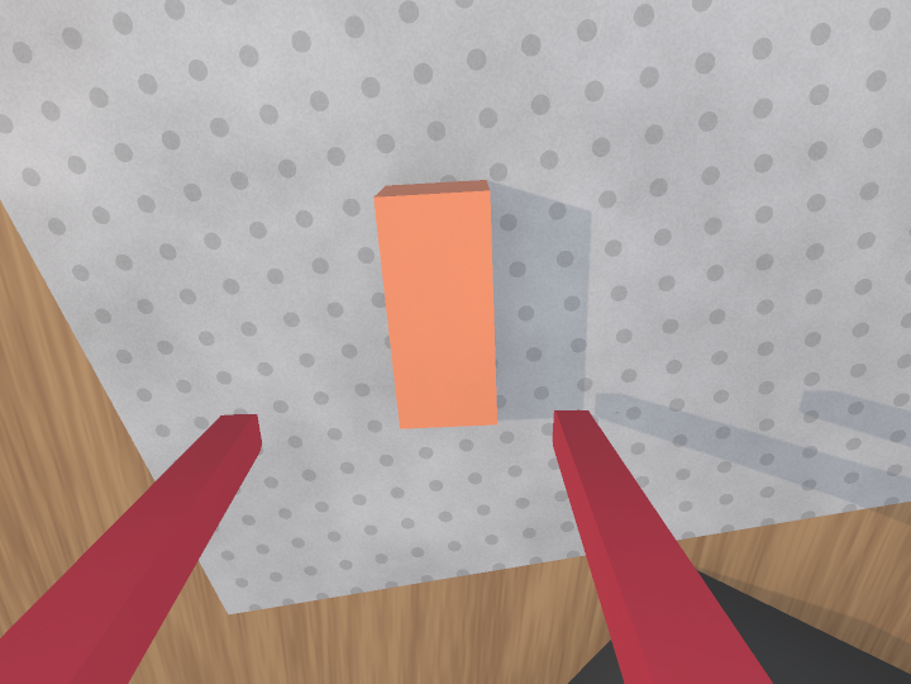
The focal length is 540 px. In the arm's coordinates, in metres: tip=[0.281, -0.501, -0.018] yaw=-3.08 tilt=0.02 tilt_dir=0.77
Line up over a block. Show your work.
Block: pixel (439, 302)
Going straight down, the gripper lands at: (421, 342)
Offset right in the image ≈ 0.006 m
Offset up in the image ≈ 0.012 m
Image right, in the arm's axes = (cos(yaw), sin(yaw)) = (cos(-3.08), sin(-3.08)) = (-0.998, -0.062)
Image up, in the arm's axes = (-sin(yaw), cos(yaw)) = (0.062, -0.998)
Move = offset right × image right + offset up × image up = 0.006 × (-0.998, -0.062) + 0.012 × (0.062, -0.998) = (-0.005, -0.012) m
New position = tip + move = (0.281, -0.501) + (-0.005, -0.012) = (0.276, -0.513) m
Length of the move = √((-0.005)² + (-0.012)²) = 0.013 m
Lined up before moving (within 0.02 m)? 0.013 < 0.02, so yes
